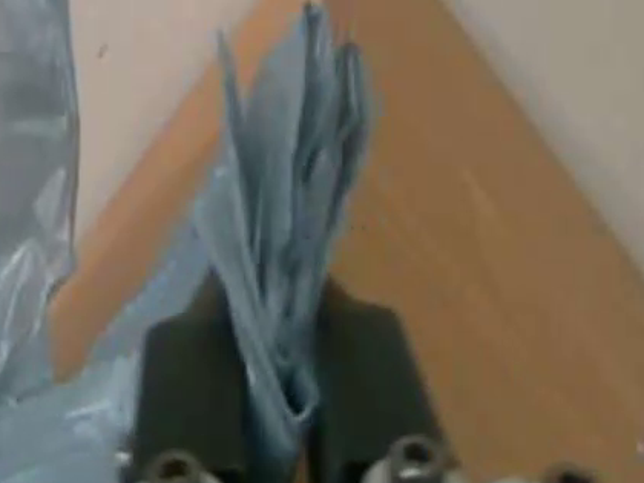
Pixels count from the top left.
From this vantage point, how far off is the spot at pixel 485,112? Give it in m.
~0.352 m.
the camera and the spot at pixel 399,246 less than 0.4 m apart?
Yes.
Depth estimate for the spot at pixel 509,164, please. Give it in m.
~0.337 m.
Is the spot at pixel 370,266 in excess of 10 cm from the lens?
Yes.
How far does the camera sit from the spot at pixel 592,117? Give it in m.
~0.425 m.
